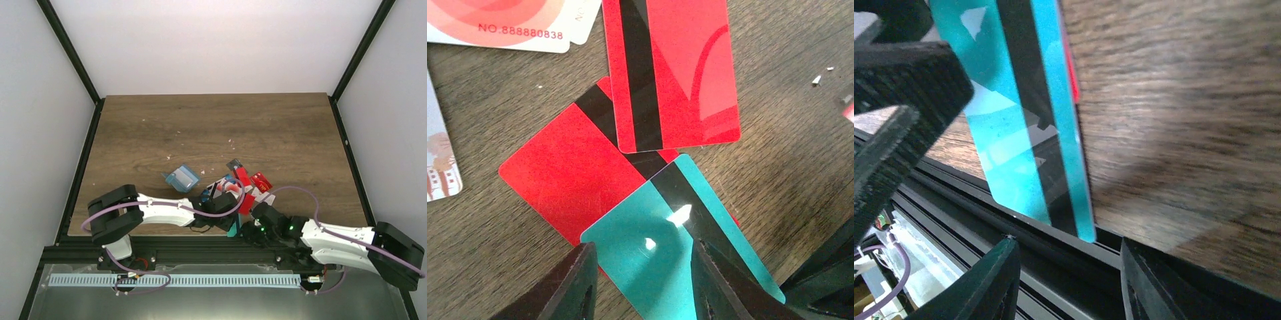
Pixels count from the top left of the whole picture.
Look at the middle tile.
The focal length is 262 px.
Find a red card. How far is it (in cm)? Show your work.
Location: (554, 177)
Opposite edges: (551, 122), (621, 201)
Size in pixels = sqrt((621 - 551)^2 + (201 - 122)^2) = 106 px
Physical size: about 3.9 cm
Depth = focal length * physical size / size in pixels = 262 * 3.9 / 106 = 9.6 cm
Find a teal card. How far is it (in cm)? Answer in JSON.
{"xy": [627, 260], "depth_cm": 10.0}
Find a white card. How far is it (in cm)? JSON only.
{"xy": [500, 20], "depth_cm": 8.9}
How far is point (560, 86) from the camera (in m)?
0.095
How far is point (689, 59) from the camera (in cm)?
10.8
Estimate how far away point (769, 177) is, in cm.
11.9
